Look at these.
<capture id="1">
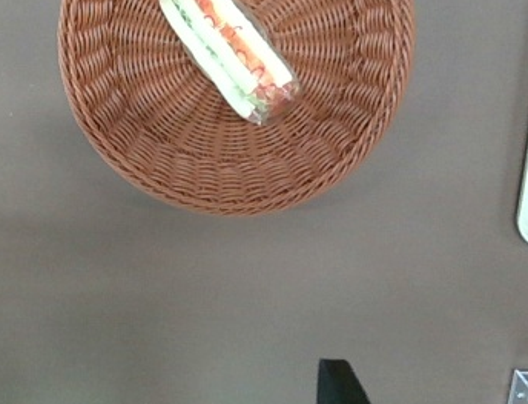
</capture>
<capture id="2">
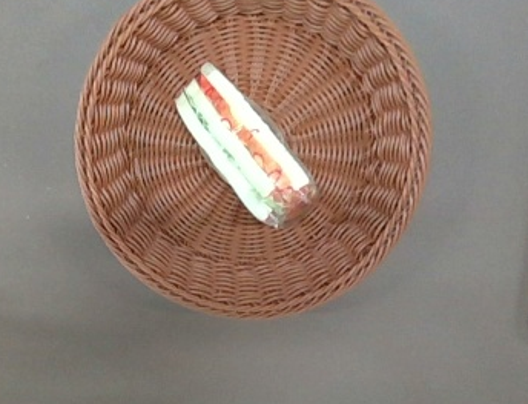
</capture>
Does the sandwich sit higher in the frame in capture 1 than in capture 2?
yes

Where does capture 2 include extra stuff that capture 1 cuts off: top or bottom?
top

